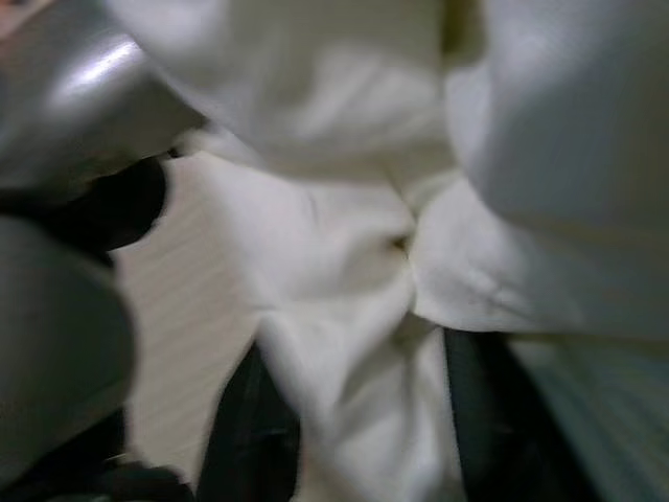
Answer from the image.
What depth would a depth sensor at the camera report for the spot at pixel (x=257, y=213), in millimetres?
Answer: 73
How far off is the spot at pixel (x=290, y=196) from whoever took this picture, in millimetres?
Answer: 73
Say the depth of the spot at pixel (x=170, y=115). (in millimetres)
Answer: 83
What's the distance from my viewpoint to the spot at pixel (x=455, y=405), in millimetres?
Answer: 67
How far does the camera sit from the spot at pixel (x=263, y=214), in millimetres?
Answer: 72
